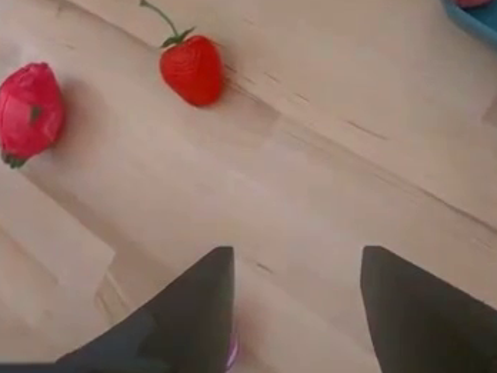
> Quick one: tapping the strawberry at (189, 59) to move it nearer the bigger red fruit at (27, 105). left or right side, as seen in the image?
right
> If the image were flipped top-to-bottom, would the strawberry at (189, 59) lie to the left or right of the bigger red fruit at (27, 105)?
right
